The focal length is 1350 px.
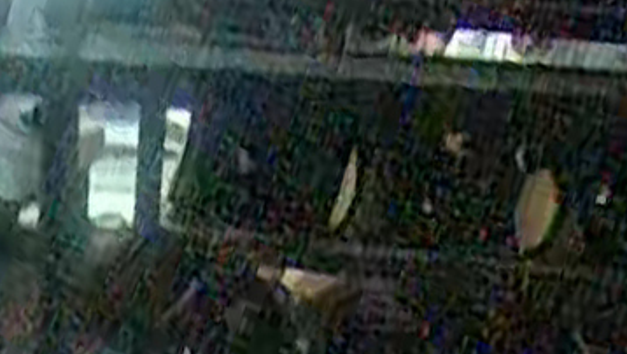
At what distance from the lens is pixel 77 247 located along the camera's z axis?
3.603ft

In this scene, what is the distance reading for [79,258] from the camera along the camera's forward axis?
1057 millimetres

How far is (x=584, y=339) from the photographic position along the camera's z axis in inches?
44.60

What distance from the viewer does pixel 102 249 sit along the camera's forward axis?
3.693 feet

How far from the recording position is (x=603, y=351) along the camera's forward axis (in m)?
1.14

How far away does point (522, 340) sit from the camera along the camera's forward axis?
111.7cm

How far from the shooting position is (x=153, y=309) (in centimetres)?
109.4

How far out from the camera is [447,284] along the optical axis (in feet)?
3.51
